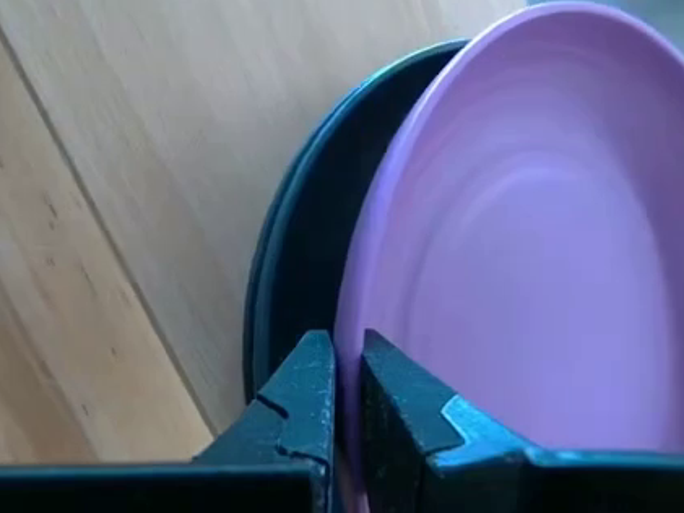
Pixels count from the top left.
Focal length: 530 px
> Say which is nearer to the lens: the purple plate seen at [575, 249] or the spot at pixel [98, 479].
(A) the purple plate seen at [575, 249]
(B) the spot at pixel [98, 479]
B
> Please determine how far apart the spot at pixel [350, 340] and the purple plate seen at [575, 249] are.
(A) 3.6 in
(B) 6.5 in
A
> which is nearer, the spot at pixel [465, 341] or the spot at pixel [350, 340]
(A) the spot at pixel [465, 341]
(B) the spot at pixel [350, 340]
B
